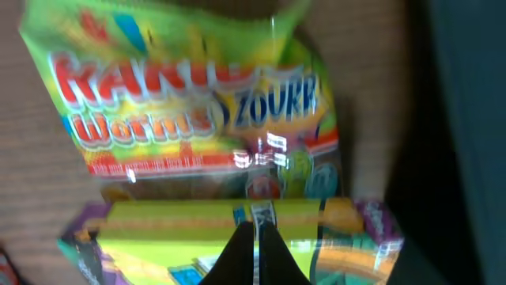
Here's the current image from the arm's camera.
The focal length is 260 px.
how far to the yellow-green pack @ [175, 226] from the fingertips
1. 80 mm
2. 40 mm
2
